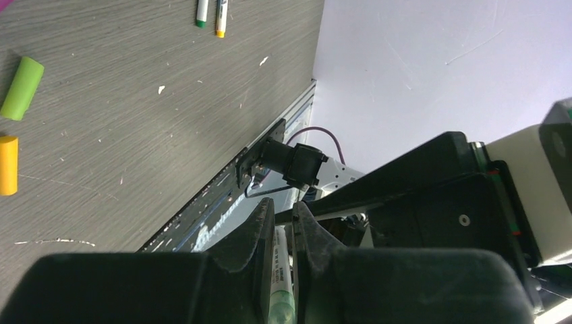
[request] Depth-wise, how much farther is pixel (238,27) than pixel (378,196)?
[1] 236 mm [2] 466 mm [3] 920 mm
[reply] [1] 236 mm
[request] Depth-wise, how much farther is pixel (209,144) than pixel (110,81)?
[1] 550 mm [2] 187 mm [3] 321 mm
[reply] [2] 187 mm
[request] Depth-wise, how much farther is pixel (266,79) than pixel (459,216)?
[1] 692 mm [2] 398 mm [3] 229 mm
[reply] [2] 398 mm
[request] In this picture, how far from the camera is pixel (390,211)?
[1] 63 mm [2] 37 mm [3] 176 mm [4] 105 mm
[reply] [3] 176 mm
[request] Say how far pixel (209,144) is from pixel (238,27).
[1] 42 mm [2] 67 mm [3] 107 mm [4] 172 mm
[reply] [4] 172 mm
[request] need distance pixel (378,196) to pixel (110,81)
[1] 343 mm [2] 122 mm [3] 243 mm [4] 172 mm
[reply] [3] 243 mm
